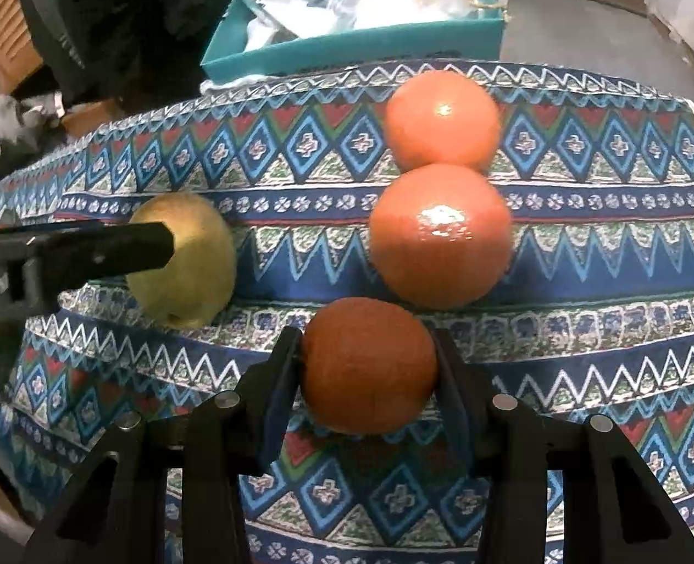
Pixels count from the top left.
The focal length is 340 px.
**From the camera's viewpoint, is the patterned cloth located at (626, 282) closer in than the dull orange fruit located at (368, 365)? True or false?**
False

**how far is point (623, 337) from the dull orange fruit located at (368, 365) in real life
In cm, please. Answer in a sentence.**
Measured in 3D, the distance from the dull orange fruit located at (368, 365) to point (623, 337) is 15.2 cm.

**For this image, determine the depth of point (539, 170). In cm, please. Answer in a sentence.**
The distance between the lens and point (539, 170) is 17.9 cm.

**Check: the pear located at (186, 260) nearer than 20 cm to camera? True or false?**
True

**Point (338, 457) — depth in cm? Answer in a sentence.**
In camera coordinates, point (338, 457) has a depth of 15.8 cm.

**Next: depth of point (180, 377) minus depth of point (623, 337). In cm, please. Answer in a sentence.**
With point (623, 337) set to zero depth, point (180, 377) sits at 4.9 cm.

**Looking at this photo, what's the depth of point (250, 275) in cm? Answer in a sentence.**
Point (250, 275) appears at a camera distance of 20.2 cm.

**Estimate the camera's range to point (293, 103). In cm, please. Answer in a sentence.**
Measured from the camera, point (293, 103) is 21.2 cm away.

